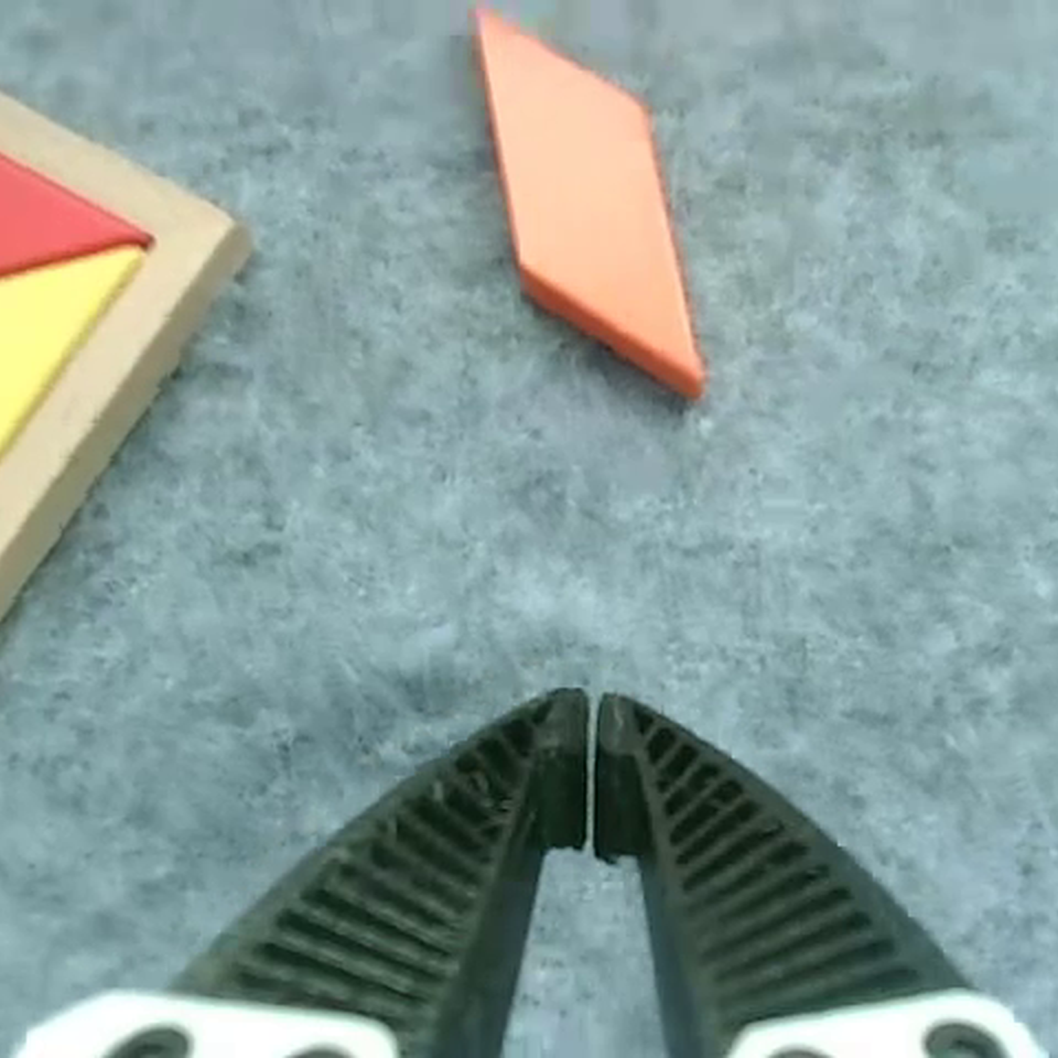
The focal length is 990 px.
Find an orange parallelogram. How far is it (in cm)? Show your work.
Location: (585, 203)
Endpoints: (507, 220), (662, 186)
Apparent span = √((662 − 507)² + (220 − 186)²) = 159 px
True span ≈ 2.6 cm
Depth = focal length × true span ÷ apparent span = 990 × 2.6 ÷ 159 = 16.2 cm
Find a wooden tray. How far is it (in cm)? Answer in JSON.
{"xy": [115, 366], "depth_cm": 15.7}
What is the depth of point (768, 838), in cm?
9.9
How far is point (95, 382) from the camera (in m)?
0.16
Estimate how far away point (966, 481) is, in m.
0.16
